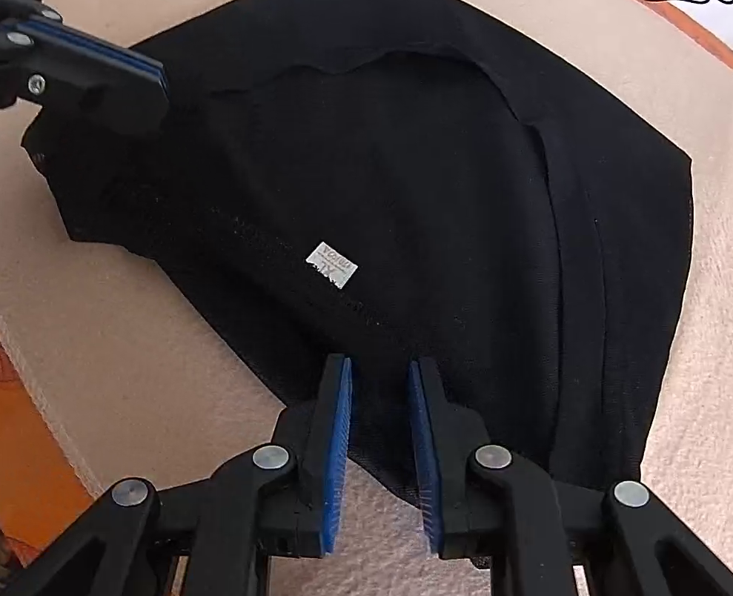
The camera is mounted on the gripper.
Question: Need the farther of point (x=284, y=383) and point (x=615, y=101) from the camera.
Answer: Point (x=615, y=101)

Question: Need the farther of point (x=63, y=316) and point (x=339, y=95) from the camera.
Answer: Point (x=339, y=95)

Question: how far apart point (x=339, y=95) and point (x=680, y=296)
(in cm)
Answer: 15.7 cm

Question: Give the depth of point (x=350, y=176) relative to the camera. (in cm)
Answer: 14.9 cm

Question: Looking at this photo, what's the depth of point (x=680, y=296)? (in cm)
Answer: 15.1 cm

